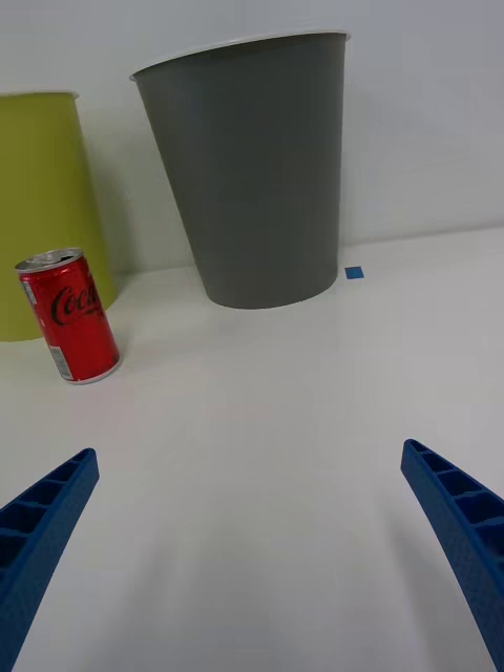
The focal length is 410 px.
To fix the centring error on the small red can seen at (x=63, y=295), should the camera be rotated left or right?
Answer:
left
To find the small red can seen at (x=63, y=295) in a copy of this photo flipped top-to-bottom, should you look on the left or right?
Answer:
left
